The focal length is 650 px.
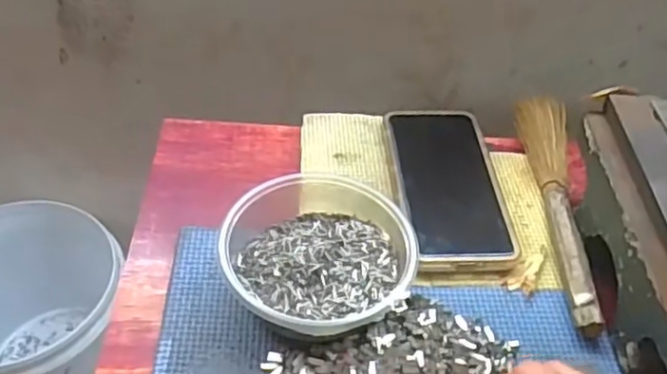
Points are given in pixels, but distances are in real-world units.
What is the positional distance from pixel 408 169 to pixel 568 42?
0.266 meters

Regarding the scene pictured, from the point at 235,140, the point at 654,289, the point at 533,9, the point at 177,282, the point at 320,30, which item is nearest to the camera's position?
the point at 654,289

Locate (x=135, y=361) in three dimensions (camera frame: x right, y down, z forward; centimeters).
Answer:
(-11.6, 10.2, 38.0)

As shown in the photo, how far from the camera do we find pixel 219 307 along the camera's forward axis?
40.0 cm

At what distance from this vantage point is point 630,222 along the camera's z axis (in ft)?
1.277

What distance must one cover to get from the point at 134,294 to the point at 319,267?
0.404 feet

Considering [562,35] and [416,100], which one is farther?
[416,100]

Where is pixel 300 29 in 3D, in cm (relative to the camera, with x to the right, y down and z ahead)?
(-3.4, -16.5, 68.2)

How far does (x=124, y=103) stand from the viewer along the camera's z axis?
0.789m

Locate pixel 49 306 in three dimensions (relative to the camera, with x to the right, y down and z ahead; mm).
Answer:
(-484, 203, 1108)

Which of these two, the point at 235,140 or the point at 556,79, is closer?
the point at 235,140

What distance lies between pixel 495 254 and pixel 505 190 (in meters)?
0.072

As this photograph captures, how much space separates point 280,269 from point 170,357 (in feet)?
0.265

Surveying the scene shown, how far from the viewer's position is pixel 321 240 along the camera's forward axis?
409mm

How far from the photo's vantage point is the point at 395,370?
1.182ft

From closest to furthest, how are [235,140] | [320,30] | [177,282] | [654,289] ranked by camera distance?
[654,289], [177,282], [235,140], [320,30]

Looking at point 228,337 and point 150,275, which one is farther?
point 150,275

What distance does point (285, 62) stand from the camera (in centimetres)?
71.4

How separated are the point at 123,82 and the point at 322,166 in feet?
1.221

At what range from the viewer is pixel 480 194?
0.468 m

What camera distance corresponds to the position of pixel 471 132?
0.516 meters

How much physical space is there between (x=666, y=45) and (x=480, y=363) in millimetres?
412

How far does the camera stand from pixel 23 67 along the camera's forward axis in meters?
0.790
